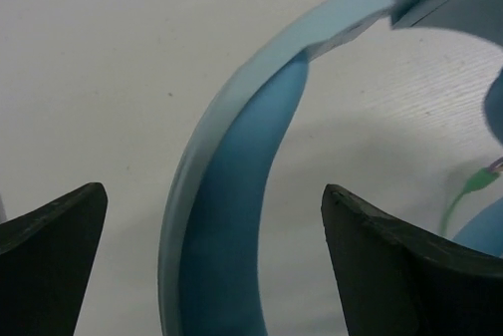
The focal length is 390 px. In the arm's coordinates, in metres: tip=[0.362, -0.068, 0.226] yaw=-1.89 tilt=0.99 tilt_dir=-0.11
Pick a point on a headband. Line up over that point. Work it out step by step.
Headband: at (224, 204)
Spot straight below the gripper: (294, 182)
Error right in the image ≈ 0.020 m (measured in the arm's xy plane; from this camera angle, the point appears left of the landing spot)
Error up in the image ≈ -0.002 m
Image right, in the arm's axes = (cos(yaw), sin(yaw)) = (cos(-1.89), sin(-1.89)) = (-0.314, -0.949)
Image up, in the arm's axes = (-sin(yaw), cos(yaw)) = (0.949, -0.314)
Move = error right * image right + error up * image up = 0.020 * (-0.314, -0.949) + (-0.002) * (0.949, -0.314) = (-0.008, -0.018) m
New position = tip + move = (0.362, -0.068) + (-0.008, -0.018) = (0.354, -0.086) m
Length of the move = sqrt((-0.008)^2 + (-0.018)^2) = 0.01970 m
Lined up already (within 0.02 m)? 0.01970 < 0.02, so yes
